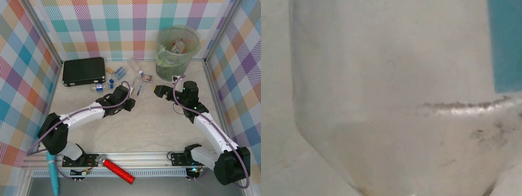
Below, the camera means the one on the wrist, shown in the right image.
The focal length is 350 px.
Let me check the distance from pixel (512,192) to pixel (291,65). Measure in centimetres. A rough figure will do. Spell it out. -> Seventeen centimetres
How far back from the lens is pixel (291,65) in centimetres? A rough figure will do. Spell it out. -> Twenty-four centimetres
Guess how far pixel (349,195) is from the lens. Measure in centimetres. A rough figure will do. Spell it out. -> Twenty-two centimetres
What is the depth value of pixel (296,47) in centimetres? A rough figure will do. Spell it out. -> Twenty-three centimetres
